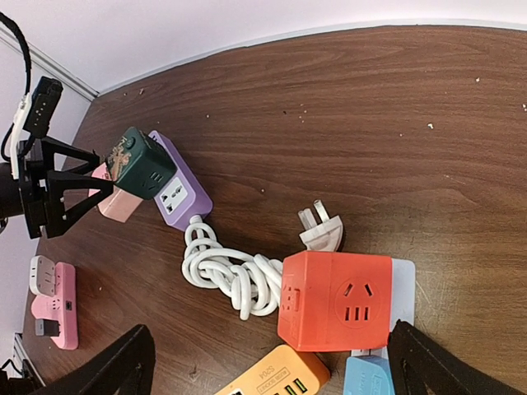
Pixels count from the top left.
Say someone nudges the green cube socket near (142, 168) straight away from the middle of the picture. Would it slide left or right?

left

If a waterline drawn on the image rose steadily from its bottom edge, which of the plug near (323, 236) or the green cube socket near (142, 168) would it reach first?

the plug

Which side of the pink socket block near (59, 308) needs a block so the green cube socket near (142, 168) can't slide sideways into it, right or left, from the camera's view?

right

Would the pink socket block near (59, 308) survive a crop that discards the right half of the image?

yes

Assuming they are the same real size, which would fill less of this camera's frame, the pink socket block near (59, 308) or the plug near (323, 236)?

the pink socket block

